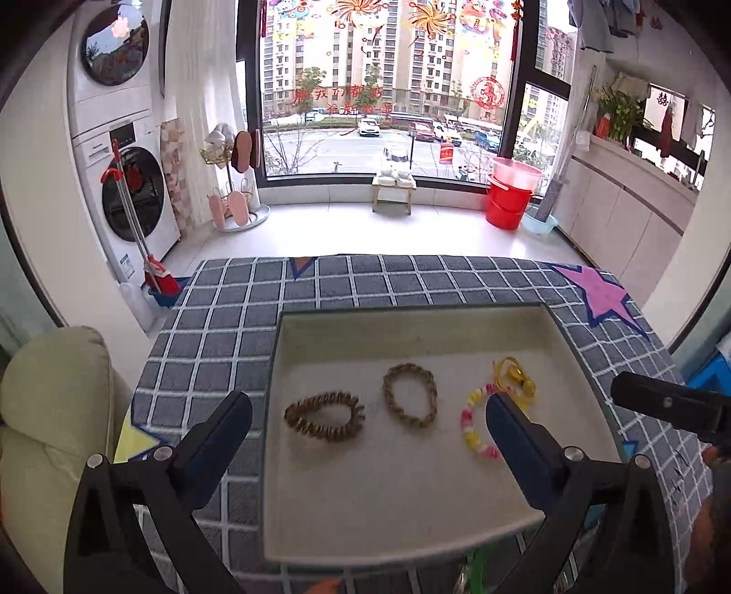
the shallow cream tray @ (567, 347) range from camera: 24cm.
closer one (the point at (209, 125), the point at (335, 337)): The point at (335, 337).
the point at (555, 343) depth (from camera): 26cm.
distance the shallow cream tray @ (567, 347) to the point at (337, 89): 189cm.
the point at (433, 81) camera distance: 133cm.
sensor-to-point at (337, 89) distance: 137cm.
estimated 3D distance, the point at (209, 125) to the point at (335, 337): 176cm.
